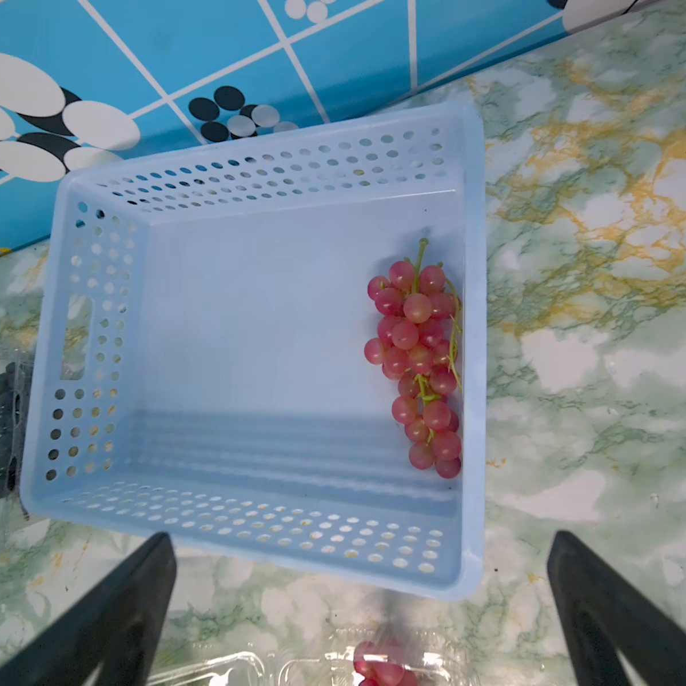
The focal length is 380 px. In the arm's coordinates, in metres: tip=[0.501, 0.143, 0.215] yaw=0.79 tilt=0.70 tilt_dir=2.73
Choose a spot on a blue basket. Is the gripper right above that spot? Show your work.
Blue basket: at (257, 173)
Spot straight below the gripper: (427, 463)
Error right in the picture ≈ -0.119 m
Error up in the picture ≈ 0.201 m
Picture right, in the arm's axes = (cos(yaw), sin(yaw)) = (cos(0.79), sin(0.79)) = (0.704, 0.710)
Picture up, in the arm's axes = (-sin(yaw), cos(yaw)) = (-0.710, 0.704)
Move = error right * picture right + error up * picture up = -0.119 * (0.704, 0.710) + 0.201 * (-0.710, 0.704) = (-0.226, 0.057) m
Goal = tip + move = (0.501, 0.143) + (-0.226, 0.057) = (0.275, 0.200) m
Length of the move = sqrt((-0.226)^2 + 0.057^2) = 0.233 m
Lined up (within 0.02 m)? 0.233 >= 0.02, so no
